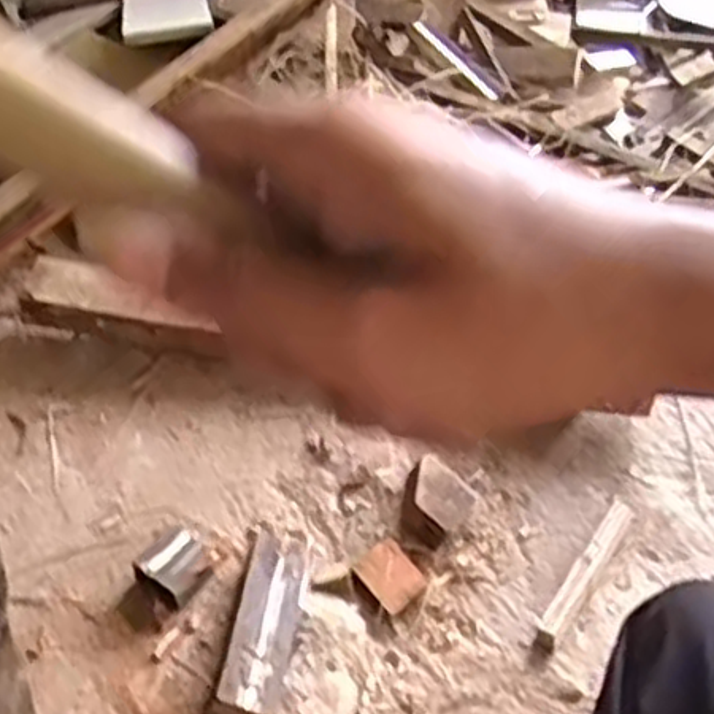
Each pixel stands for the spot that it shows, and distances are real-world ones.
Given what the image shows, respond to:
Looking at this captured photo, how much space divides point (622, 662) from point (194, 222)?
0.475m

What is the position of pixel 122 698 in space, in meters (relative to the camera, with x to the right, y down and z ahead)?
(-0.186, 0.270, 0.847)

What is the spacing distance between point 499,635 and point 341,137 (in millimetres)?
802

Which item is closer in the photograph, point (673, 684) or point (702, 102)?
point (673, 684)

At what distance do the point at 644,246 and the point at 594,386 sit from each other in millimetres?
32

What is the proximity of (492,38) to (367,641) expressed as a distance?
0.944 metres

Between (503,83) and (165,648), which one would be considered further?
(503,83)

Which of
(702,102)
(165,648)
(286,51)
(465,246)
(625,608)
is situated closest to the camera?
(465,246)

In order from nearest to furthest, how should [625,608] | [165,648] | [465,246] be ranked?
[465,246] < [165,648] < [625,608]

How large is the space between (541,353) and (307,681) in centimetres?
72.0

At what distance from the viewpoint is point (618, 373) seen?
0.218 metres

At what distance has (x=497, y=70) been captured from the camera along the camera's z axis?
144.0cm

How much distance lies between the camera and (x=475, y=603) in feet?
3.178

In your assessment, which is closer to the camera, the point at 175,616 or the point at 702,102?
the point at 175,616

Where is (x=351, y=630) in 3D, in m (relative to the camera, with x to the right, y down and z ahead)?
(-0.005, 0.236, 0.919)

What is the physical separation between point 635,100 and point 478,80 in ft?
0.901

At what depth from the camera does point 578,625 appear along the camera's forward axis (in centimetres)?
94.9

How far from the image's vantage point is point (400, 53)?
4.503ft

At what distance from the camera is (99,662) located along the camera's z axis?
0.870m

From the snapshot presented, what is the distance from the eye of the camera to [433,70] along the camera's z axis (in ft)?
4.577

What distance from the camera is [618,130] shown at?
4.719ft

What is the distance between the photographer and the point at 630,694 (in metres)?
0.586

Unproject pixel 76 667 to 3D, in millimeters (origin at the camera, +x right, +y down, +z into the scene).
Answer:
(-229, 251, 867)
